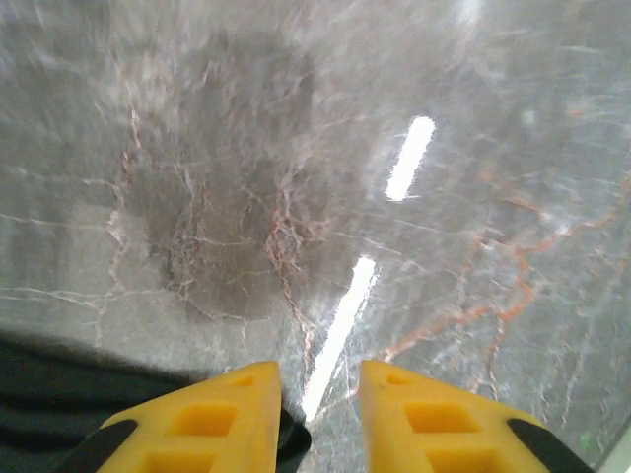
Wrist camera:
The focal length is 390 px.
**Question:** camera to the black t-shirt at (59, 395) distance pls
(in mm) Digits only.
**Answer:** 102

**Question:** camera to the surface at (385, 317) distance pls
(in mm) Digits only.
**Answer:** 117

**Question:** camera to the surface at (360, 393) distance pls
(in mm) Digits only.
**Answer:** 97

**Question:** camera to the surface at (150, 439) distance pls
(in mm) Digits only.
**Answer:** 58

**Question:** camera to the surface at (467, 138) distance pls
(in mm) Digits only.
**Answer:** 102

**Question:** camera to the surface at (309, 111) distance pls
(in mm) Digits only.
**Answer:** 93

